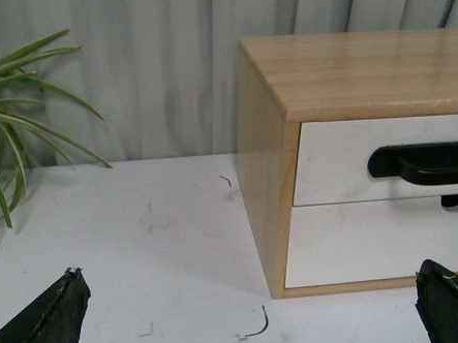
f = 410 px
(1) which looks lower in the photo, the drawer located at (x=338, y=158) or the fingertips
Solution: The fingertips.
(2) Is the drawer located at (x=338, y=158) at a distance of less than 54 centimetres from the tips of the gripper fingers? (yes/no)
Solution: Yes.
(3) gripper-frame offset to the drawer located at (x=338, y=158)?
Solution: Right: 10.7 centimetres, down: 9.1 centimetres, forward: 23.3 centimetres.
